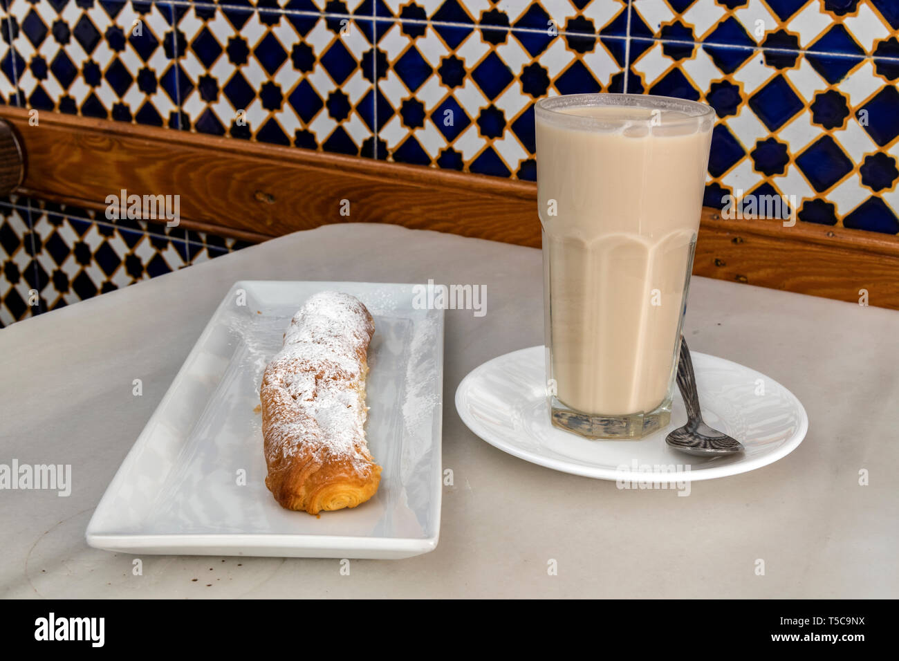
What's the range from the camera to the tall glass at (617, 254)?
Approximately 57.2 cm
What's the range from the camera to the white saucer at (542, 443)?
Approximately 56.5 cm
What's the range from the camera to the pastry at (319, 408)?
Approximately 56.6 cm
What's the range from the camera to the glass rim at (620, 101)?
Approximately 60.5 cm
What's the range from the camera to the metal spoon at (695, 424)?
Approximately 57.3 cm
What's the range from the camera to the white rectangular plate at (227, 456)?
Approximately 55.8 cm
